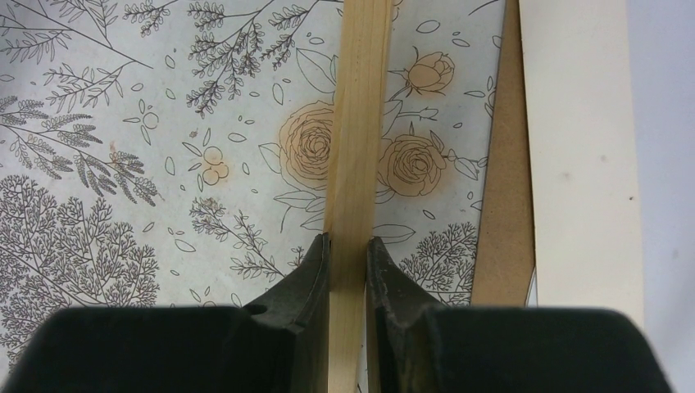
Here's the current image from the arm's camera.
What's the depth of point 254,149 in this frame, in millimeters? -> 161 mm
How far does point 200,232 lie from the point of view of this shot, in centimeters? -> 16.6 cm
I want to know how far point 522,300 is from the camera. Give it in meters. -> 0.143 m
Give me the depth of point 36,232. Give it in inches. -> 7.1 in
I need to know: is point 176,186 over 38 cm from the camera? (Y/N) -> N
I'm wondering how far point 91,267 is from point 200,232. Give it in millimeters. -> 63 mm
